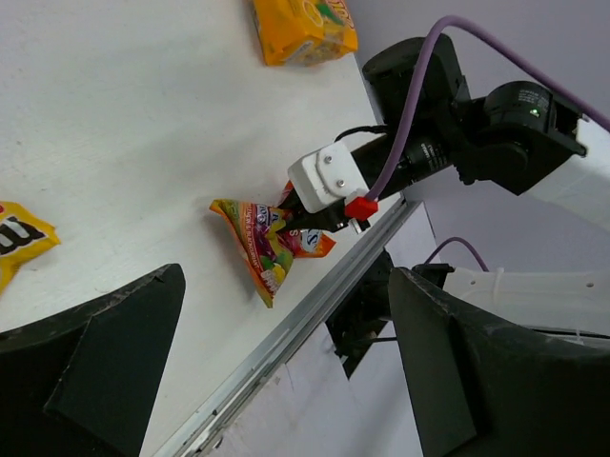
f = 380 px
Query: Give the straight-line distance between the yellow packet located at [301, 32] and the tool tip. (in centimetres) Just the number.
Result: 38.3
